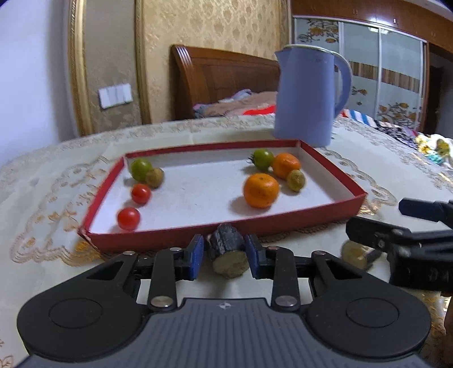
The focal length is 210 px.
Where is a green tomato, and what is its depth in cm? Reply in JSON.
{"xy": [140, 166], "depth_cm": 28.9}
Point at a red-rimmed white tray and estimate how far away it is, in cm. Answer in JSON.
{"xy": [198, 196], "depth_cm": 27.5}
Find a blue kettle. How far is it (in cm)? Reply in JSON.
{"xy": [307, 110], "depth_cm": 41.1}
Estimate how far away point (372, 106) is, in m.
2.60
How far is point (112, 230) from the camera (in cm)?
21.4
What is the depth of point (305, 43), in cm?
275.4
